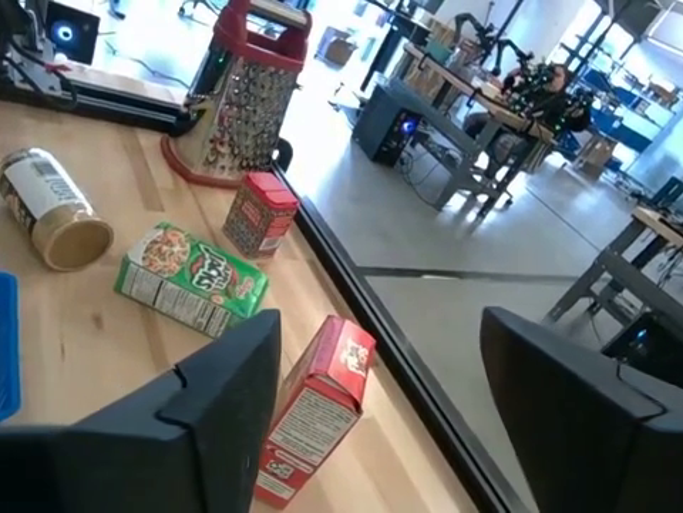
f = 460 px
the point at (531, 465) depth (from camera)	8.5 cm
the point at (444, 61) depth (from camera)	340.6 cm
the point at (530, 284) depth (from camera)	314.7 cm
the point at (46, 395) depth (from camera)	32.6 cm
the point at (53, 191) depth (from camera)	40.1 cm
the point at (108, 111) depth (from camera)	64.4 cm
